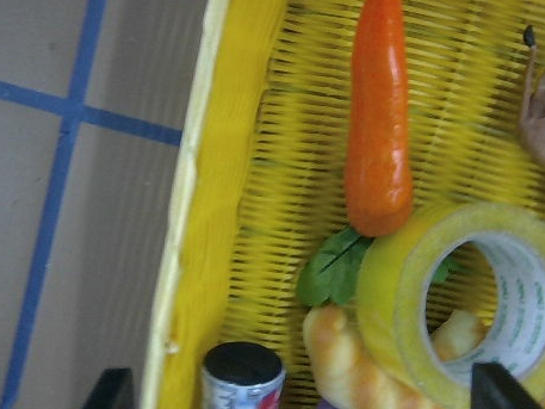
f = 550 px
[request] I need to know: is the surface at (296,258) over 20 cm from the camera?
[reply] Yes
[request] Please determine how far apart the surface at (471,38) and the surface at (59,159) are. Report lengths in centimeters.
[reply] 25.1
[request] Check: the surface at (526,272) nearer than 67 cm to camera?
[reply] Yes
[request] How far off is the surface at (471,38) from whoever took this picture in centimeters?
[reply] 31.8
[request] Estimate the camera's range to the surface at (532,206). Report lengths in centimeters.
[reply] 35.4
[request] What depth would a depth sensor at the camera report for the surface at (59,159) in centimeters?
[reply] 32.5
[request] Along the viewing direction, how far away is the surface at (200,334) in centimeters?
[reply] 32.1
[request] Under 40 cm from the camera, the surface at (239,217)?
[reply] Yes
